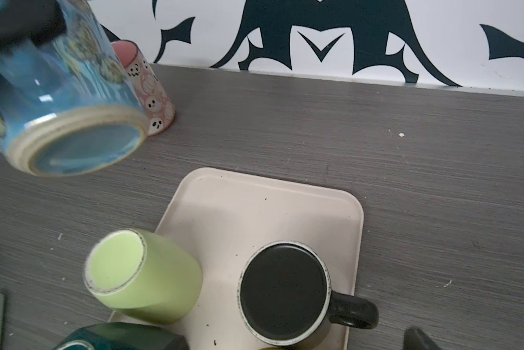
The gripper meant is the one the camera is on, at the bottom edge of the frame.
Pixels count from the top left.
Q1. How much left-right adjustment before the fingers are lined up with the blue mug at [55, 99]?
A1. 5.1 in to the left.

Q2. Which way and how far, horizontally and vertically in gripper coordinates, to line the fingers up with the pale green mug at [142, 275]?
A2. 5.5 in to the left; 3.4 in down.

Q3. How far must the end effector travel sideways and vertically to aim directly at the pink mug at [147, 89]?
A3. 9.0 in to the left; 1.2 in up.

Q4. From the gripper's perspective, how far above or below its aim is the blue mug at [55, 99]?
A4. 2.5 in up.

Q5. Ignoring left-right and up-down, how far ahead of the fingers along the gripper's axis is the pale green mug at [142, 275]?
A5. 4.8 in.

